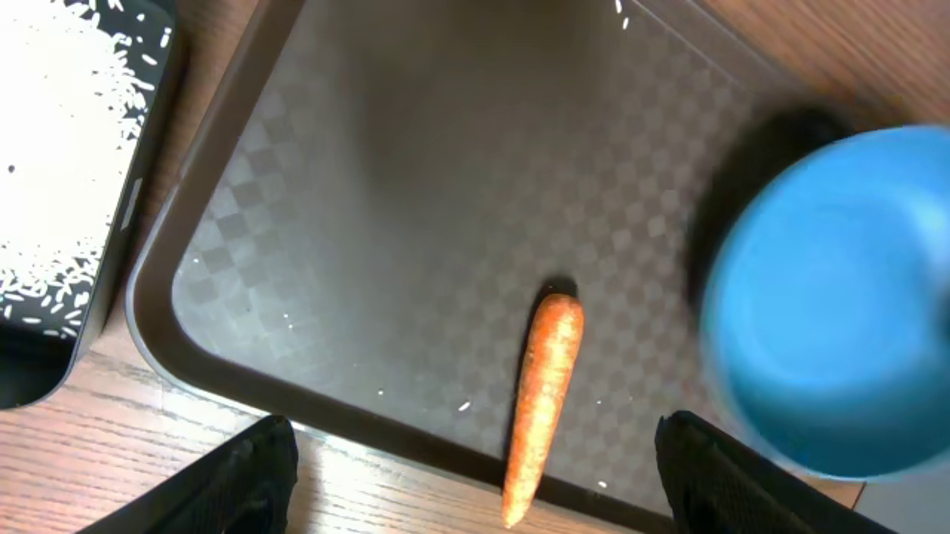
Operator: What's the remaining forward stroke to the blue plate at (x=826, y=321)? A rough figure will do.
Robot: Looks like 20 cm.
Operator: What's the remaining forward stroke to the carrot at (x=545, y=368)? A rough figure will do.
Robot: Looks like 15 cm.
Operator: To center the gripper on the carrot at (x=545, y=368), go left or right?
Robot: That's right.
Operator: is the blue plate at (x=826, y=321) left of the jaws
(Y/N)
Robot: N
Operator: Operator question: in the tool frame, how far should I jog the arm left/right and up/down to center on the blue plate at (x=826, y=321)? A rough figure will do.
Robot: Shift 23 cm right and 10 cm down.
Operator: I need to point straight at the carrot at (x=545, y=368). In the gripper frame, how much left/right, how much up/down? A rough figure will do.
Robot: It's 4 cm right and 10 cm down.
